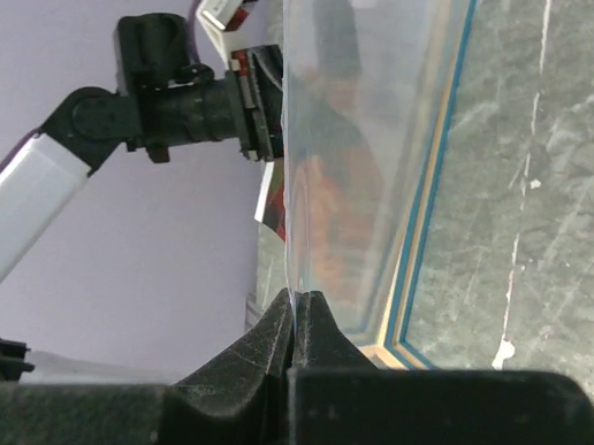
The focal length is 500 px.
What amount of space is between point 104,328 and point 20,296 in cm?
12.4

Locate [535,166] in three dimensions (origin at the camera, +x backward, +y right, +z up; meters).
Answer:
(-0.343, 0.168, 0.040)

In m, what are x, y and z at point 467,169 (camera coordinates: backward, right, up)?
(-0.401, 0.139, 0.043)

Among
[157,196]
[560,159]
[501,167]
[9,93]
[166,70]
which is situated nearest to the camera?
[560,159]

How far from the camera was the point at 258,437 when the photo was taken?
0.051 meters

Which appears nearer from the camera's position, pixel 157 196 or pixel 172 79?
pixel 172 79

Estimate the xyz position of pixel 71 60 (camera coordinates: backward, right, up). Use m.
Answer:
(-0.681, -0.298, 0.215)

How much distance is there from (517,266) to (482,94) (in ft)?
0.445

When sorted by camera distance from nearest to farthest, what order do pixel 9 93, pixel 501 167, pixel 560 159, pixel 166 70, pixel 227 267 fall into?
pixel 560 159 < pixel 501 167 < pixel 166 70 < pixel 9 93 < pixel 227 267

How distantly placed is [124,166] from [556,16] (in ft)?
1.909

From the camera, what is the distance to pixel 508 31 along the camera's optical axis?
0.363m

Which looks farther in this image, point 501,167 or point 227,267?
point 227,267

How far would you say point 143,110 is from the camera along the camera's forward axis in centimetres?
46.8

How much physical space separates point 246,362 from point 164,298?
0.741 metres

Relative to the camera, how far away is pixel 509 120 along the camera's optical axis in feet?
1.191

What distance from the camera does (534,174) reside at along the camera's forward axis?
0.343m

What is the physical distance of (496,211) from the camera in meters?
0.374

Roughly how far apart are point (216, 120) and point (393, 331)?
0.866 feet

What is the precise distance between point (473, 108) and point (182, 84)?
0.874 feet

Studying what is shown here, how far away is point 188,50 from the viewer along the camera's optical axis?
48.4 centimetres

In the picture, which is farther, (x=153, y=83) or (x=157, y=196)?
(x=157, y=196)

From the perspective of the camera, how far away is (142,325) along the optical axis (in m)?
0.788

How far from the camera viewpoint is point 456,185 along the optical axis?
1.357 ft
